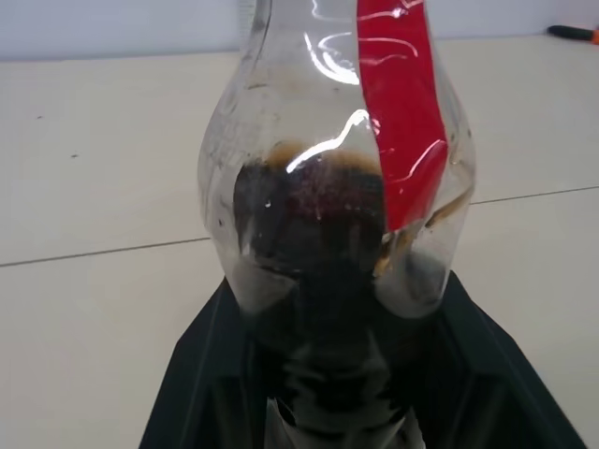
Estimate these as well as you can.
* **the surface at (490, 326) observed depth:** 7 centimeters.
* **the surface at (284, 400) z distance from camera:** 7 centimeters.
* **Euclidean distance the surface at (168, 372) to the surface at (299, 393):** 2 centimeters.
